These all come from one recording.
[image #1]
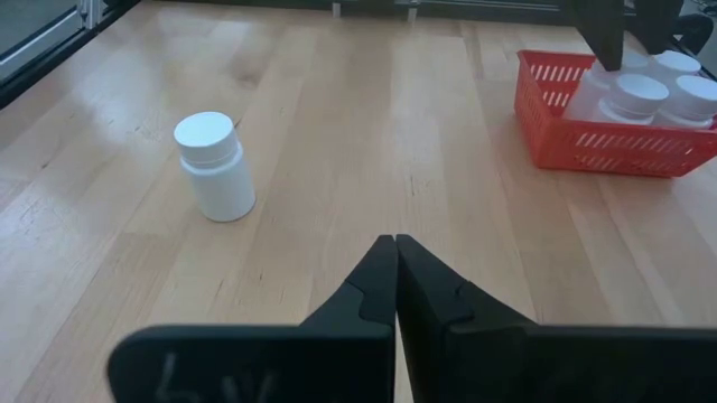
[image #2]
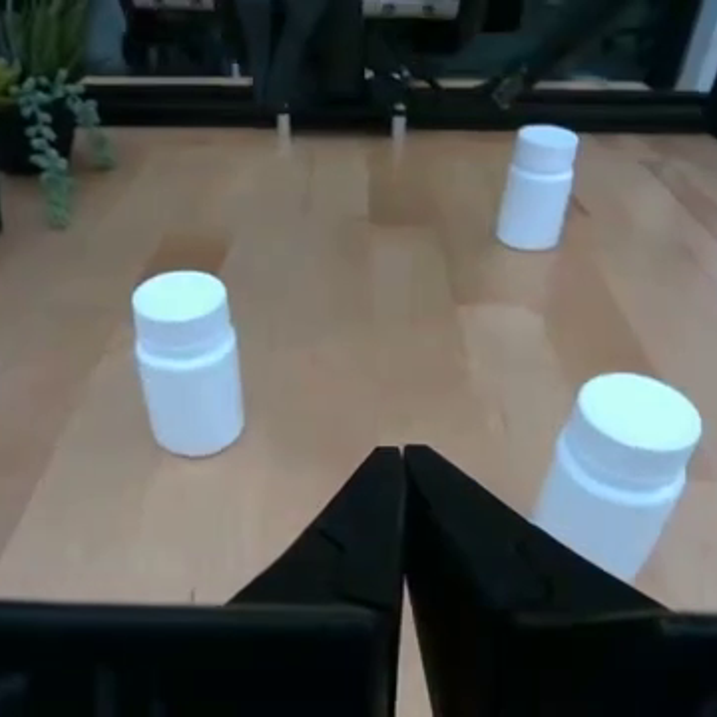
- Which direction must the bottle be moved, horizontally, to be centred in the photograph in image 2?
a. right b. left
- a
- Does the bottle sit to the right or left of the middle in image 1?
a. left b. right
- a
